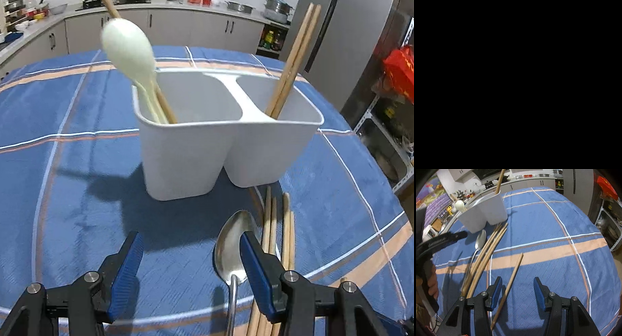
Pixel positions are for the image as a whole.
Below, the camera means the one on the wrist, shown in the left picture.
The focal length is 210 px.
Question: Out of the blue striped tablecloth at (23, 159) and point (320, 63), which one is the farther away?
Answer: Point (320, 63) is further.

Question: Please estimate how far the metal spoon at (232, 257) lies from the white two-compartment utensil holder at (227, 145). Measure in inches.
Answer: ~3 in

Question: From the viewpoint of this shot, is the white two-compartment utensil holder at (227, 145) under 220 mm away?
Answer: Yes

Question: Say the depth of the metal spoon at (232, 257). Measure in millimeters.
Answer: It's about 153 mm away.

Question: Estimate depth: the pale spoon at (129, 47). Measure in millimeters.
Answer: Around 116 mm.

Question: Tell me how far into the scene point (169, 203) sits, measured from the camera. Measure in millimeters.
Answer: That's 183 mm.

